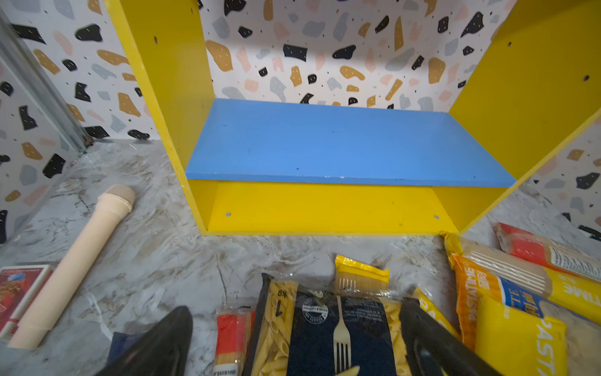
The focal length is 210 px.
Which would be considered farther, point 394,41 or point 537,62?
point 394,41

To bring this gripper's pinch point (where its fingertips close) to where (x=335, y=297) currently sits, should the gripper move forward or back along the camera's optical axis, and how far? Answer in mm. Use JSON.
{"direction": "forward", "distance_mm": 173}

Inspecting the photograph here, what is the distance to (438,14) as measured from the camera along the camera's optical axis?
434 mm

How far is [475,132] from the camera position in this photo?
0.391 metres

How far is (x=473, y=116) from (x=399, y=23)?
0.758 ft

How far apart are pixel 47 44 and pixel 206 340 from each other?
582 mm

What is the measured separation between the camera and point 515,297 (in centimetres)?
31.3

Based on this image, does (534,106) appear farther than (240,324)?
Yes

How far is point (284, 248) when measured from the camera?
0.379 m

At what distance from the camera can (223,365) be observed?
0.222 m

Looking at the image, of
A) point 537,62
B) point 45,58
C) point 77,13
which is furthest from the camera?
point 45,58

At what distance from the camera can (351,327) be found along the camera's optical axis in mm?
237

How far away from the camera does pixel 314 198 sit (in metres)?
0.445

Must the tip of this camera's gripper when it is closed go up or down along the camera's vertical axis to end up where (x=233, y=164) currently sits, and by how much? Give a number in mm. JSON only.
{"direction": "up", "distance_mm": 94}

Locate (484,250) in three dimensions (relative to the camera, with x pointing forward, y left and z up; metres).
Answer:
(0.370, -0.329, -0.084)

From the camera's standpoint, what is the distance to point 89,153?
1.591 ft

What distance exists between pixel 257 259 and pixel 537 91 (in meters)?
0.475

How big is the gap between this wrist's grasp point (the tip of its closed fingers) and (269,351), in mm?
155

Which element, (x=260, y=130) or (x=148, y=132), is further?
(x=148, y=132)

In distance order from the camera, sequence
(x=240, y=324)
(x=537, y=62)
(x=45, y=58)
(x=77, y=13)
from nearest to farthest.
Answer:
(x=240, y=324)
(x=537, y=62)
(x=77, y=13)
(x=45, y=58)

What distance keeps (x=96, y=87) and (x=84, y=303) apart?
0.422 m

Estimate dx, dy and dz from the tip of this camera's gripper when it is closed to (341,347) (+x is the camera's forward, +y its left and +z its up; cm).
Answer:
(12.8, -4.8, -9.5)

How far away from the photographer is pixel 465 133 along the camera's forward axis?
15.90 inches

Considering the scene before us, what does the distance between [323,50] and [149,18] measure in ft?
1.181

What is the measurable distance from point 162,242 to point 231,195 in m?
0.142

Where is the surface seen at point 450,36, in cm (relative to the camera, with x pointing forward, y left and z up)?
(46.4, -33.8, 33.3)

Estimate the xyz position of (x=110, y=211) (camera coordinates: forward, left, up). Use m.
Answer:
(0.352, 0.312, -0.019)
